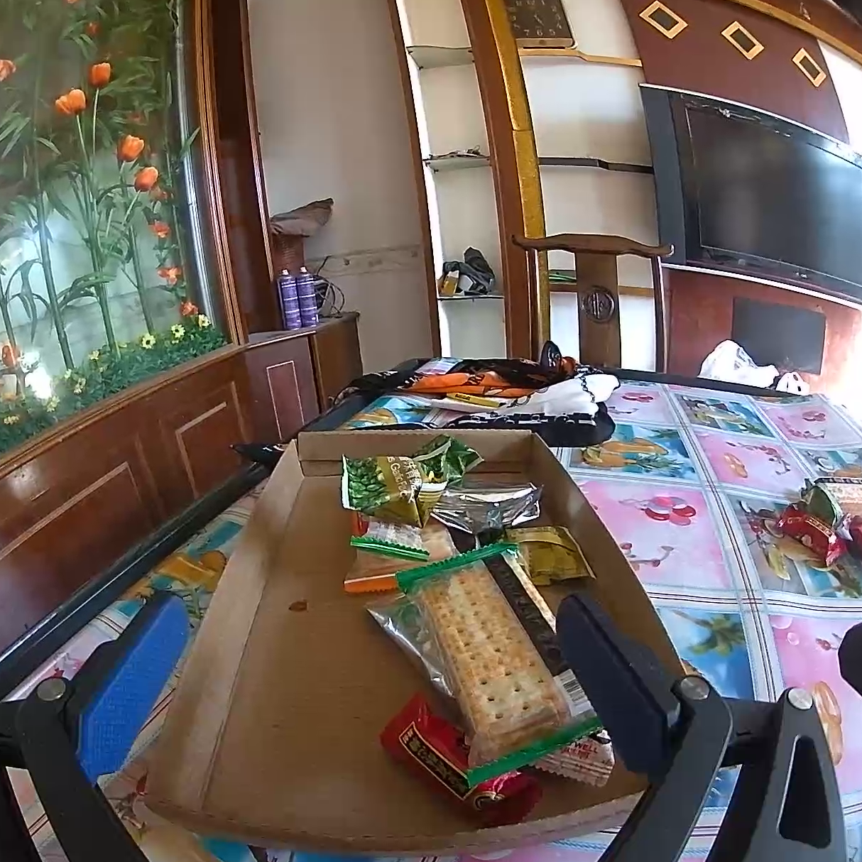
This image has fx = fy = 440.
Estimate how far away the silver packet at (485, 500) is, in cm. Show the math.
Actual span ≈ 2.9 cm
Edge pixels: (485, 531), (486, 482)
Apparent span = √((486 − 485)² + (531 − 482)²) = 49 px
Depth = focal length × actual span ÷ apparent span = 440 × 2.9 ÷ 49 = 26.0 cm
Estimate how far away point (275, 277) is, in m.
1.471
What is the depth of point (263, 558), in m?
0.265
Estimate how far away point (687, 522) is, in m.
0.264
